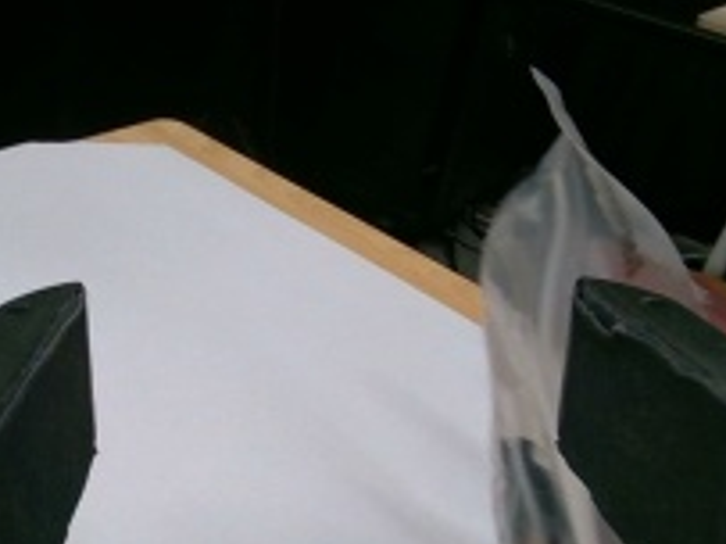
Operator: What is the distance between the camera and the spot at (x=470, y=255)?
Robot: 2.01 m
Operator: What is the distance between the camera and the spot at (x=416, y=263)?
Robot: 0.66 m
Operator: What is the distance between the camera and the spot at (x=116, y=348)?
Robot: 0.48 m
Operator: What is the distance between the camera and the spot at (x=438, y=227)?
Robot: 1.99 m
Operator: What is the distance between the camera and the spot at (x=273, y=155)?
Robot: 1.82 m
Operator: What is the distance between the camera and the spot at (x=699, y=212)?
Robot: 2.18 m
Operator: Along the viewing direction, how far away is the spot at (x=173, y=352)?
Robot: 0.49 m
